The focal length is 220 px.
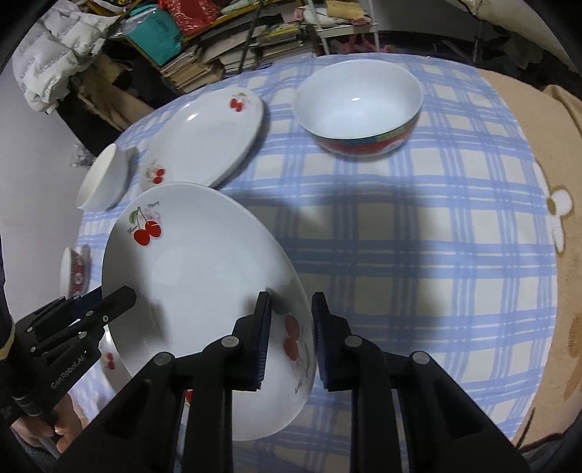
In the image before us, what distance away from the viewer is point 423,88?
183mm

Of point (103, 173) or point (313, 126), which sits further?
point (103, 173)

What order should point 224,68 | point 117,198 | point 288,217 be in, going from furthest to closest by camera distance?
point 224,68 > point 117,198 > point 288,217

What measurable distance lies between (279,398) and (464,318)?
0.490ft

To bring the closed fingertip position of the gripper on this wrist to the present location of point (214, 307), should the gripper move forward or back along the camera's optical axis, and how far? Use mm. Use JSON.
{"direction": "forward", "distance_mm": 21}

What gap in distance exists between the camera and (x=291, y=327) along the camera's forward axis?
0.384ft

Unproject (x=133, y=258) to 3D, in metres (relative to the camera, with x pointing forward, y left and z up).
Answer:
(0.157, 0.133, -0.014)

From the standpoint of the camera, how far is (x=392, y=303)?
155 mm

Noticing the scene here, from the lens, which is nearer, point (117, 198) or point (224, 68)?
point (117, 198)

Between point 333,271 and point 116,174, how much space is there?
0.377 m

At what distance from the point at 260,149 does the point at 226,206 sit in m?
0.141

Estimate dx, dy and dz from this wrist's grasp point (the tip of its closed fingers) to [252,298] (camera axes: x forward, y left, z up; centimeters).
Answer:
(0.9, 2.5, 0.0)

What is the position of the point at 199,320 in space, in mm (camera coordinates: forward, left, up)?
(154, 70, -60)

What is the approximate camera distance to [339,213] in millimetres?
187

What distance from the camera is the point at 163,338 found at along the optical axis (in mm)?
161

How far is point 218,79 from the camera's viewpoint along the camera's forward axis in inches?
31.56

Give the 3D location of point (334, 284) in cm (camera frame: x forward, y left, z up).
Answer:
(17.5, -3.5, -3.4)

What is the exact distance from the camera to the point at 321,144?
0.188m

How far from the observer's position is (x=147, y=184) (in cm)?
25.3

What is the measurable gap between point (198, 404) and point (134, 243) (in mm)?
153

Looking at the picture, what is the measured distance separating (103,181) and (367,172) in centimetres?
38.9

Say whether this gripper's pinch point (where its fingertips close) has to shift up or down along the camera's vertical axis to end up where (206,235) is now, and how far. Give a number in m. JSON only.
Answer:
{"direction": "up", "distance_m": 0.040}

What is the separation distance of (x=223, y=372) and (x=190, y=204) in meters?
0.104

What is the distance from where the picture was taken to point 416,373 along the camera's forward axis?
0.189 ft

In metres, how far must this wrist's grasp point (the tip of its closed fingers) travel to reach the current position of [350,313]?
0.061

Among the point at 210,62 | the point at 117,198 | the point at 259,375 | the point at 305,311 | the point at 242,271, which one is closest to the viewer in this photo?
the point at 259,375
